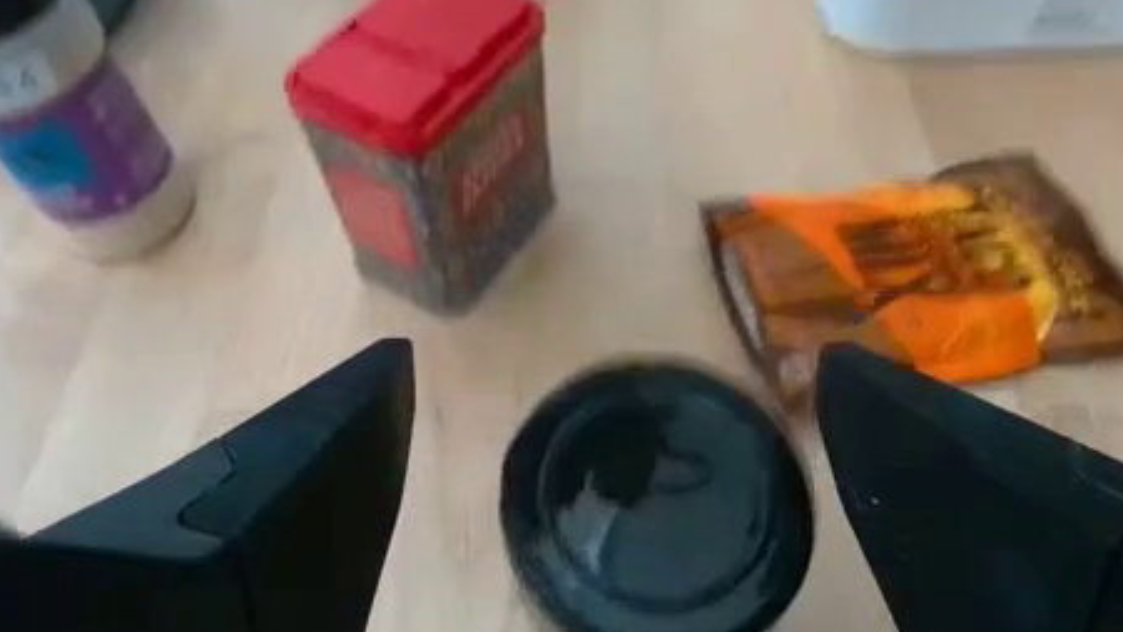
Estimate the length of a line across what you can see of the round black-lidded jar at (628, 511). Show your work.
True size ≈ 4.2 cm
Edges: (501, 511), (810, 511)
Size in the image = 810 - 501 = 309 px
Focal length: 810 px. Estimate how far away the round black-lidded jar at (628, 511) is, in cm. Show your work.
Distance = focal length × true size / size in the image = 810 × 4.2 / 309 = 11.0 cm
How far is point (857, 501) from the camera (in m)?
0.10
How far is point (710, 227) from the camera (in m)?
0.25
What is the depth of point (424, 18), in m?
0.22
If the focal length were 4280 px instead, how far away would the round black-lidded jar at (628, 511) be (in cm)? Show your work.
Distance = focal length × true size / size in the image = 4280 × 4.2 / 309 = 58.2 cm
